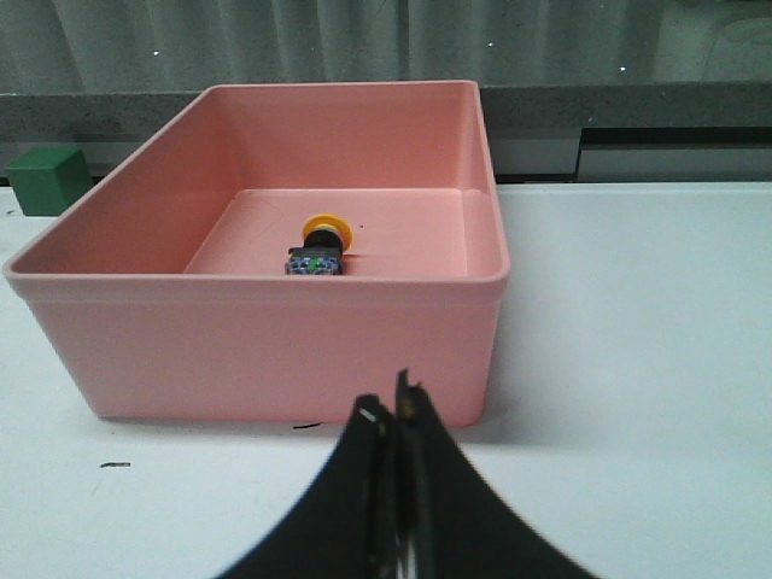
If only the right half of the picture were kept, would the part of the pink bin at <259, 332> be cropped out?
yes

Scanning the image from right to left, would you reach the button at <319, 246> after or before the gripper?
after

